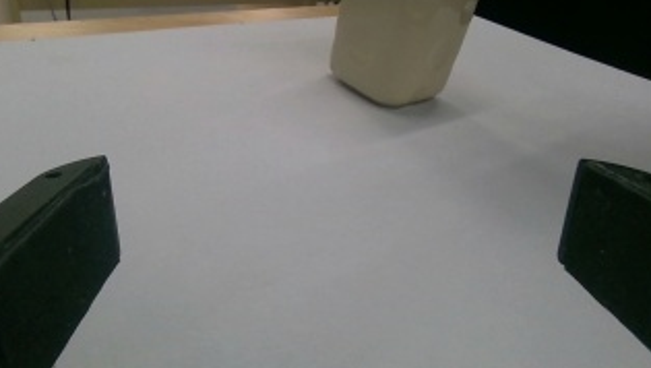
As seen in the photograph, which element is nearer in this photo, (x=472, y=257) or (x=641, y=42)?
(x=472, y=257)

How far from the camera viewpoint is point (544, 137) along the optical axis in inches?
14.71

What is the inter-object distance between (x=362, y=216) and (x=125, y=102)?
0.173 meters

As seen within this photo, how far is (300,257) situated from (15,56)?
0.879 ft

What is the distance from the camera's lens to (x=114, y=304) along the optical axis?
167 millimetres

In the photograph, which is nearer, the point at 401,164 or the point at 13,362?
the point at 13,362

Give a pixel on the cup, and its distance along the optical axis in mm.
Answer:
(406, 19), 313 mm

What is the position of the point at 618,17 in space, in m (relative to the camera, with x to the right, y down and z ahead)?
(0.426, -0.243, 0.675)

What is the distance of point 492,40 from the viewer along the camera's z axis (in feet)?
1.919

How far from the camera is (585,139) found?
38.8 cm

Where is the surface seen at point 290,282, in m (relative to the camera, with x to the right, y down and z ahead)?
(-0.016, 0.043, 0.197)

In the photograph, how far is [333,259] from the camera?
21.3 centimetres

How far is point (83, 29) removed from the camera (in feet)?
1.371

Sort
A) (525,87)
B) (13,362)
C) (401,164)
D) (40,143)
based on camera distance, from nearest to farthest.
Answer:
(13,362) < (40,143) < (401,164) < (525,87)

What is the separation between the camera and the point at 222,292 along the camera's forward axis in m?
0.184

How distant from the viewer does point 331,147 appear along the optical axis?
0.962 ft

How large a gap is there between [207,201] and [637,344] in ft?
0.685

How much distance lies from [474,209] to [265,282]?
139 mm
